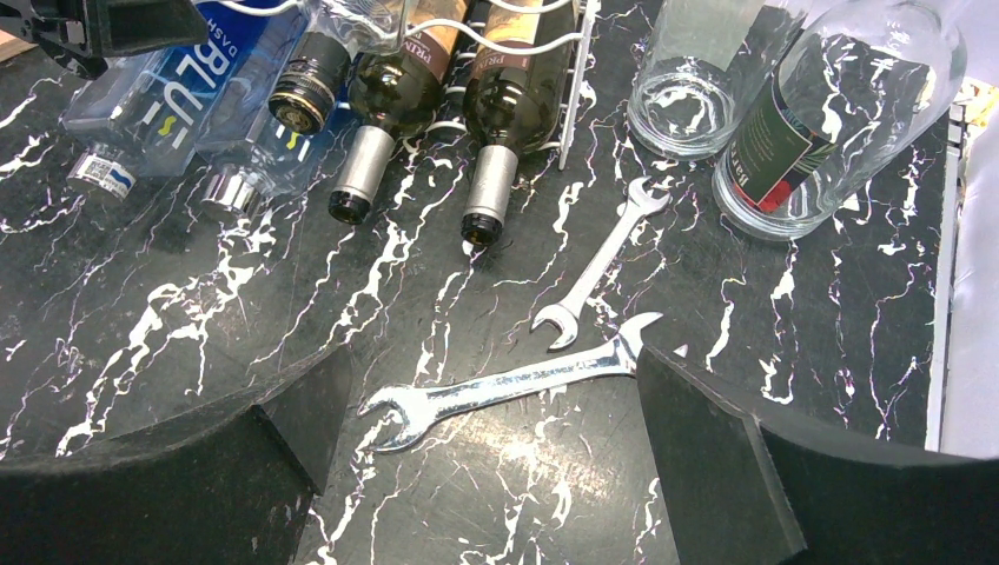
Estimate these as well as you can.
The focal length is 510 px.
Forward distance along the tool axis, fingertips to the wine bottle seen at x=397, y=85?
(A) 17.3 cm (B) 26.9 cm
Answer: B
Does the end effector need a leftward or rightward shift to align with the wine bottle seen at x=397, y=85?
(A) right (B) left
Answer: B
